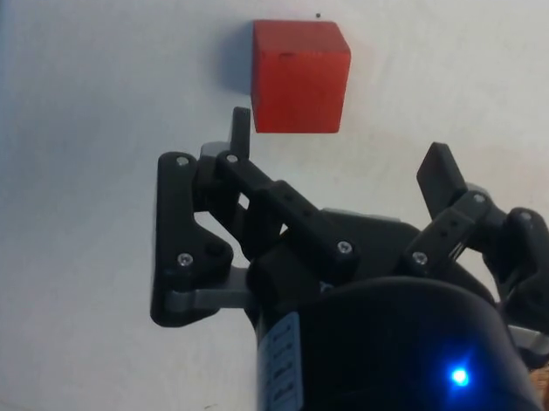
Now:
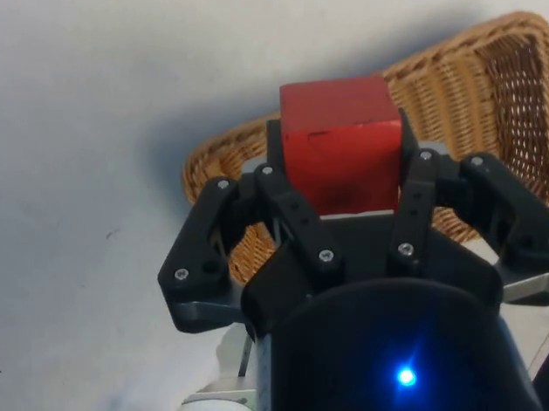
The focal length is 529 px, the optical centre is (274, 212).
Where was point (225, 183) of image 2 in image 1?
moved
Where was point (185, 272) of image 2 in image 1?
moved
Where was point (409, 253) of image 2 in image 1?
moved
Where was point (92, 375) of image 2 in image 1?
out of view
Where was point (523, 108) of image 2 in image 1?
out of view
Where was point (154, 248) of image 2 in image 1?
out of view
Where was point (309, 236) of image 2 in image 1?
moved
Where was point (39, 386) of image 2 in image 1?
out of view
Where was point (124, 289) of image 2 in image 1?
out of view
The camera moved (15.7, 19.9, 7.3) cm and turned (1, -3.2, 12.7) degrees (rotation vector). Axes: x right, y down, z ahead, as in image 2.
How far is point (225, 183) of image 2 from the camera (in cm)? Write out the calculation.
Same point in image 1: it moved, so can't triangulate
Depth by eye ≈ 18.2 cm
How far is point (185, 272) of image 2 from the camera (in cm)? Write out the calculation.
Same point in image 1: it moved, so can't triangulate
Depth by eye ≈ 14.8 cm
